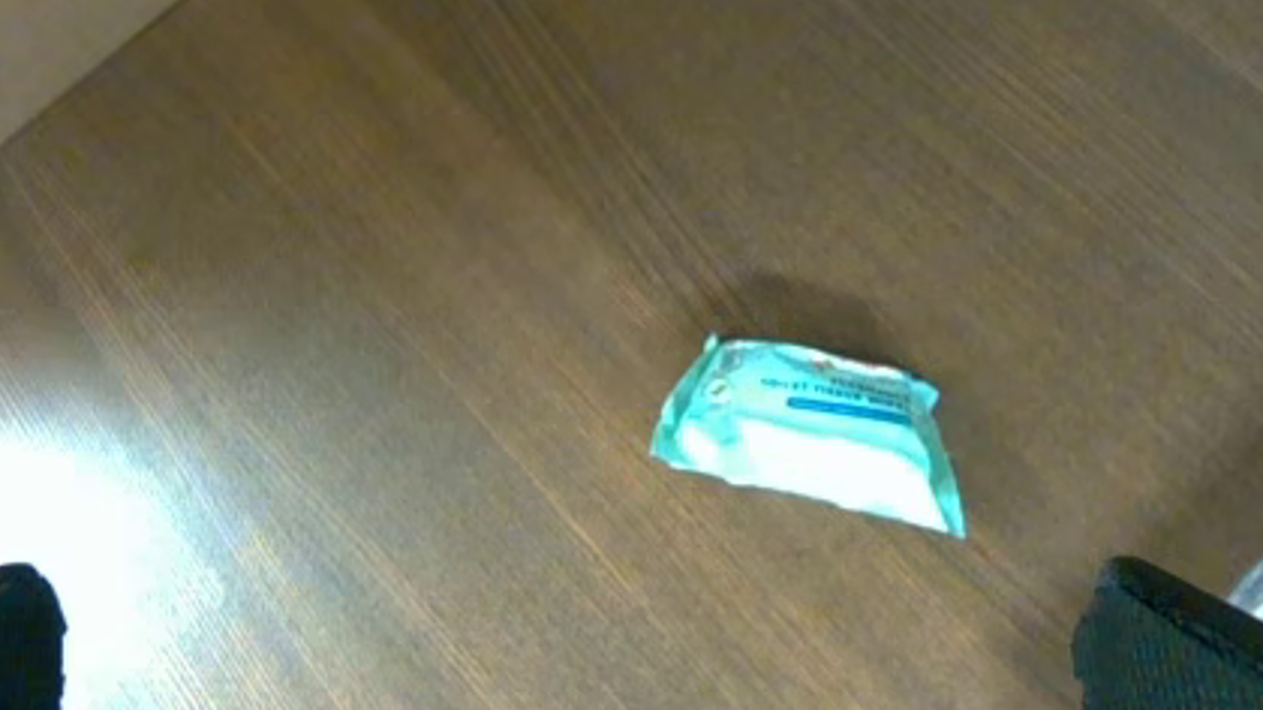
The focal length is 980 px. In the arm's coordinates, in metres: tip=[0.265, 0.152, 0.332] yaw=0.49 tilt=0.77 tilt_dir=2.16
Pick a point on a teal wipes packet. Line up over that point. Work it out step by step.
Teal wipes packet: pixel (789, 419)
Where the gripper would land: (675, 595)
Gap right in the image ≈ 0.047 m
Gap up in the image ≈ 0.068 m
Image right, in the arm's axes = (cos(yaw), sin(yaw)) = (cos(0.49), sin(0.49)) = (0.882, 0.471)
Image up, in the arm's axes = (-sin(yaw), cos(yaw)) = (-0.471, 0.882)
Move = gap right × image right + gap up × image up = 0.047 × (0.882, 0.471) + 0.068 × (-0.471, 0.882) = (0.009, 0.082) m
Target = tip + move = (0.265, 0.152) + (0.009, 0.082) = (0.274, 0.234) m
Distance to move = √(0.009² + 0.082²) = 0.082 m
Lined up before moving (within 0.02 m)? 0.082 ≥ 0.02, so no
